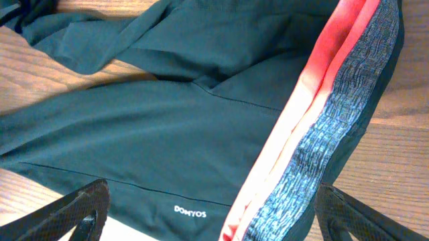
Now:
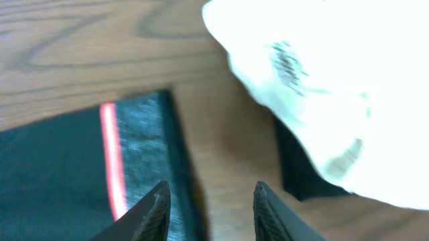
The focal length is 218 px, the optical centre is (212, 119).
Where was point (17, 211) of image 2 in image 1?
[194, 18]
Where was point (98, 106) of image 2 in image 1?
out of view
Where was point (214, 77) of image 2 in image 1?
out of view
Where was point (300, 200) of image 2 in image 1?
out of view
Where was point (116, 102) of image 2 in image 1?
out of view
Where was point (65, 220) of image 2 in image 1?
[231, 31]
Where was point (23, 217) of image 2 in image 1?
[199, 24]
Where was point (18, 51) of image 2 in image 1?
out of view
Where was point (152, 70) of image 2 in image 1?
out of view
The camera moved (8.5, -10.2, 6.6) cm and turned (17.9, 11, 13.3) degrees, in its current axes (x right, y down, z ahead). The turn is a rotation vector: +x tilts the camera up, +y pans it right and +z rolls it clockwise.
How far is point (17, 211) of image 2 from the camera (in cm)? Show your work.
In image 1: (194, 18)
Lens distortion: small
Corrected for the turn = (194, 18) rotated by (-17.9, -11, -13.3) degrees = (140, 101)
Shift in x = 140 - 17 = 123 px
Pixels from centre = 140 - 212 = -72 px
Depth = (focal length * move right - pixels from centre * move ahead) / shift = (218 * 8.5 - (-72) * 6.6) / 123 = (1853 - (-475.2)) / 123 = 2328.2 / 123 = 18.9 cm
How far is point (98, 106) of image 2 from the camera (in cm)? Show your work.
In image 1: out of view, so can't triangulate
Depth: about 20.5 cm
